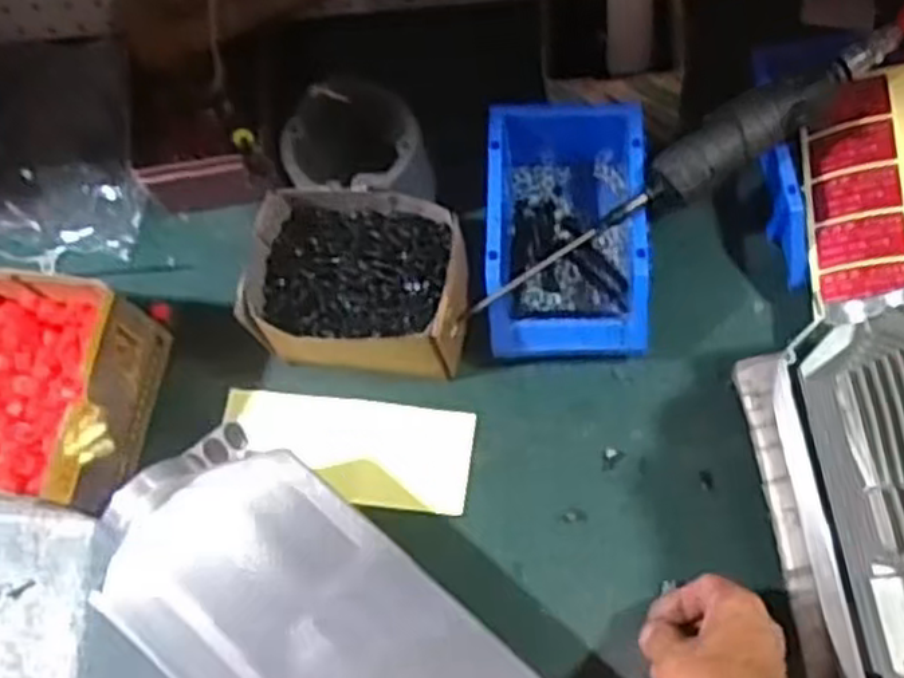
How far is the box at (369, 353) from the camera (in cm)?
68.6
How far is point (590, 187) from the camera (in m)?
0.675
